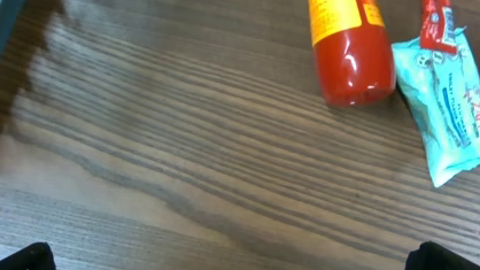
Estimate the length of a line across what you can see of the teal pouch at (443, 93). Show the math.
Real size ≈ 10.5 cm
Opposite edges: (430, 51), (467, 169)
Apparent size = √((467 - 430)² + (169 - 51)²) = 124 px
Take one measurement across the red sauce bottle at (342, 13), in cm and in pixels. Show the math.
Real size ≈ 5.2 cm
Opposite edges: (311, 18), (378, 8)
Apparent size = √((378 - 311)² + (18 - 8)²) = 68 px
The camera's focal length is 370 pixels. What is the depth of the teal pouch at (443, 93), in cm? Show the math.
Depth = focal length · real size / apparent size = 370 · 10.5 / 124 = 31.3 cm
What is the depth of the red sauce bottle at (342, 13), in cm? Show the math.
Depth = focal length · real size / apparent size = 370 · 5.2 / 68 = 28.3 cm
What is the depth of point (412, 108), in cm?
32.7
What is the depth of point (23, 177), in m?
0.326
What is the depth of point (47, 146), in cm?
32.8
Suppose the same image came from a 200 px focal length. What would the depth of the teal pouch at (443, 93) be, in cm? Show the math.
Depth = focal length · real size / apparent size = 200 · 10.5 / 124 = 16.9 cm
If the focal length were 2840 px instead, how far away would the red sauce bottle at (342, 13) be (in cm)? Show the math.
Depth = focal length · real size / apparent size = 2840 · 5.2 / 68 = 217.2 cm
